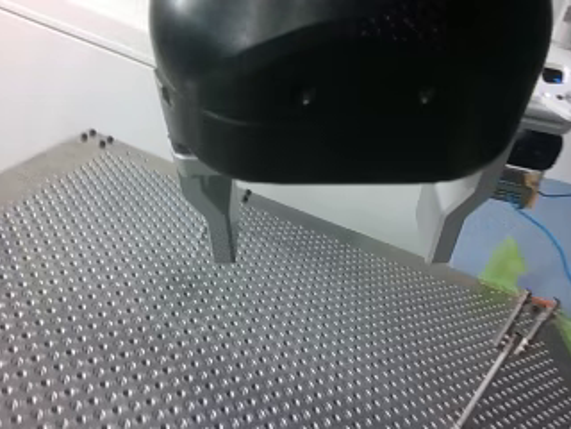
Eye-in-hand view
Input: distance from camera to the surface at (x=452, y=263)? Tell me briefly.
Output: In camera coordinates, the surface at (x=452, y=263) has a depth of 103.6 cm.
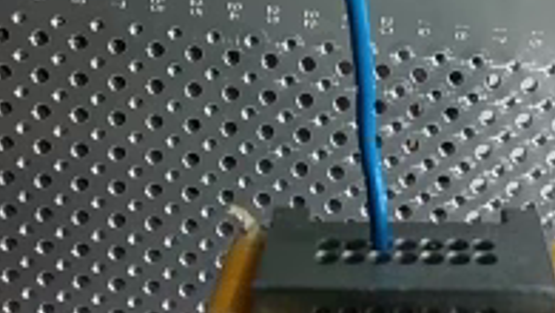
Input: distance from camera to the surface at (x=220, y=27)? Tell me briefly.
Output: In camera coordinates, the surface at (x=220, y=27) has a depth of 45.6 cm.
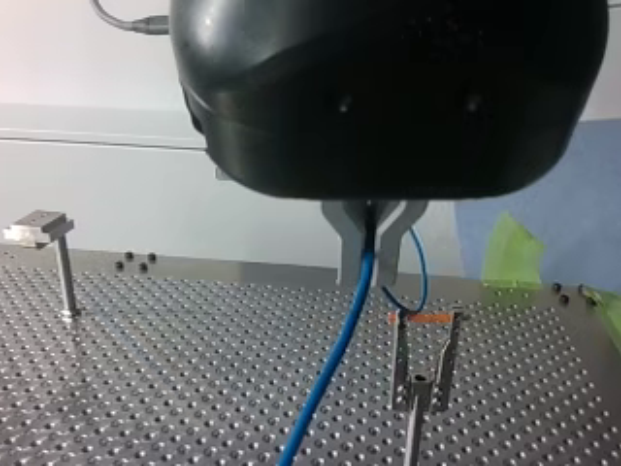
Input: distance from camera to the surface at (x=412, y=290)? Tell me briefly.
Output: In camera coordinates, the surface at (x=412, y=290) has a depth of 68.6 cm.
